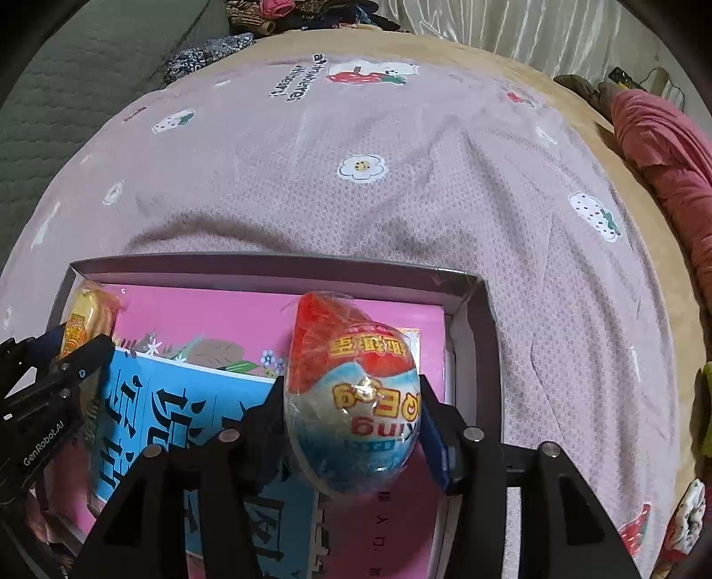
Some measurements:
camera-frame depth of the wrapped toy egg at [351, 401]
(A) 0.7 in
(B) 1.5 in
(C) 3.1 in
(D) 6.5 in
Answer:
C
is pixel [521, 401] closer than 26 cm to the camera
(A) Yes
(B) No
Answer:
A
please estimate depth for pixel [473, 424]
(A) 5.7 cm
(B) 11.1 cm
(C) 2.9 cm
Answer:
B
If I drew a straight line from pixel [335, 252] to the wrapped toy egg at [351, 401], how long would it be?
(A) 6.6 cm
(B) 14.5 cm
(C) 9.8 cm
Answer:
C
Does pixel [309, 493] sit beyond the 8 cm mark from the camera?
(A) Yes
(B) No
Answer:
A
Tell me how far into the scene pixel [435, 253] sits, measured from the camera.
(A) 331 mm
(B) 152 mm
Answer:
B
